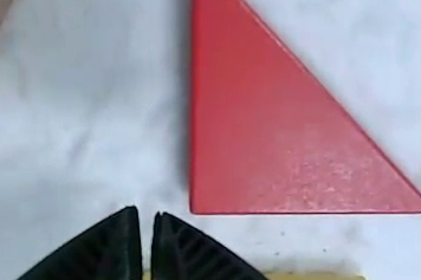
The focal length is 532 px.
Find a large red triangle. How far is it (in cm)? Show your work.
Pixel: (276, 127)
Opposite edges: (189, 195), (316, 78)
Apparent size = √((316 − 189)² + (195 − 78)²) = 173 px
True size ≈ 4.4 cm
Distance = focal length × true size ÷ apparent size = 532 × 4.4 ÷ 173 = 13.5 cm
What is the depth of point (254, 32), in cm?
12.7
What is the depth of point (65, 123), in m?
0.14
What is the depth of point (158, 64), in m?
0.14
